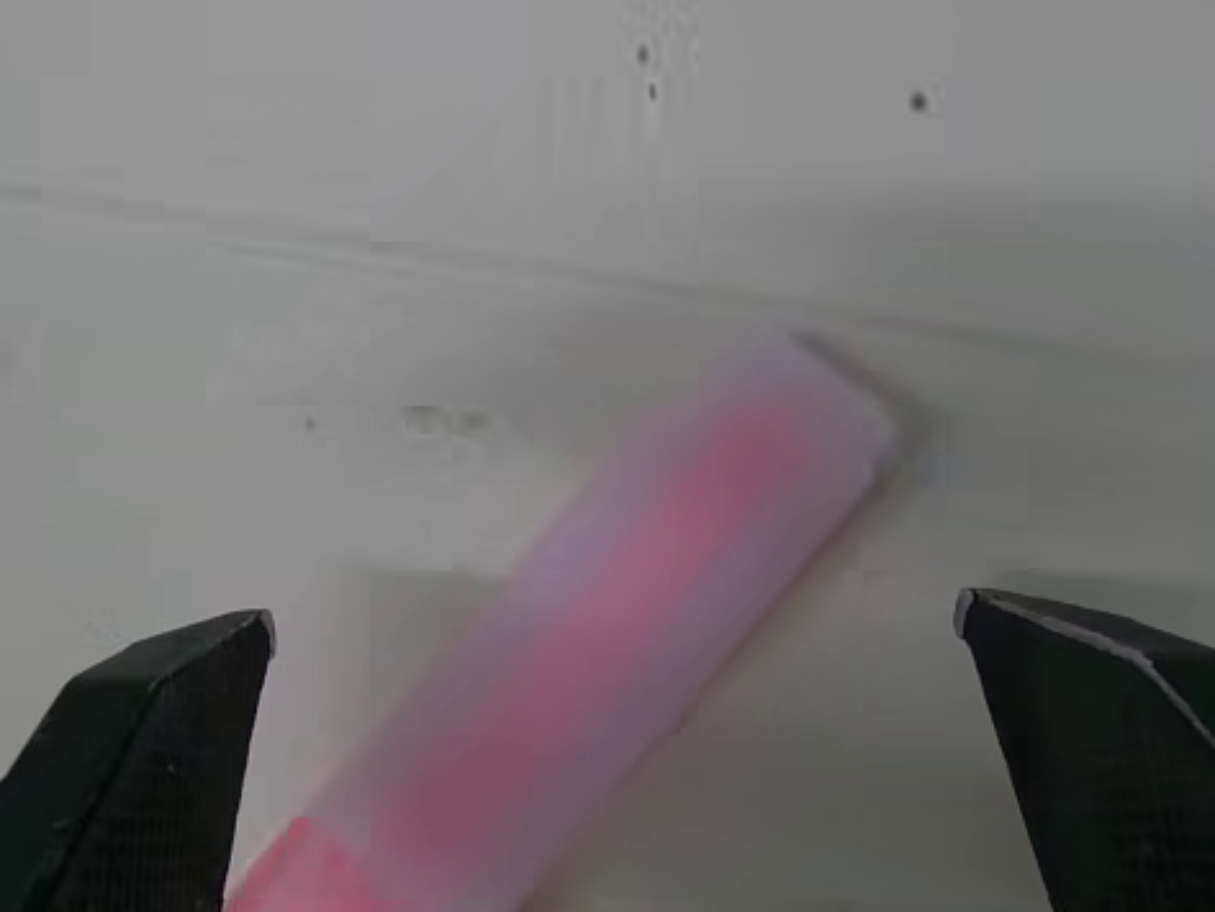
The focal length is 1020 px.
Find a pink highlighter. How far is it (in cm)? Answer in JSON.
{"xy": [399, 874], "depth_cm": 12.8}
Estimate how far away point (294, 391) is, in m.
0.149
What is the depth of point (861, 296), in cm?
13.4
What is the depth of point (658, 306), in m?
0.139
